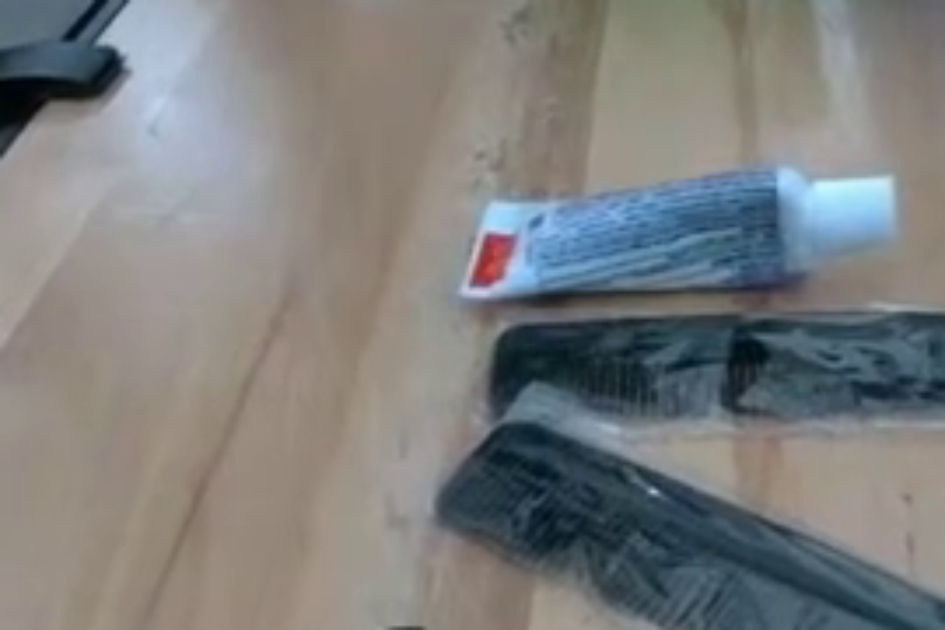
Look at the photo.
Going by the picture, should the tilted comb be shifted right or left to make it less off-centre?
left
Starting a slow upward pan at the bottom of the picture, which would a viewer see before the other: the tilted comb or the tube?
the tilted comb
To centre the tube in the photo, should the tube be slid left or right, as seen from the camera?
left
Which vertical rule-of-thirds line is the tilted comb nearer to: left or right?
right
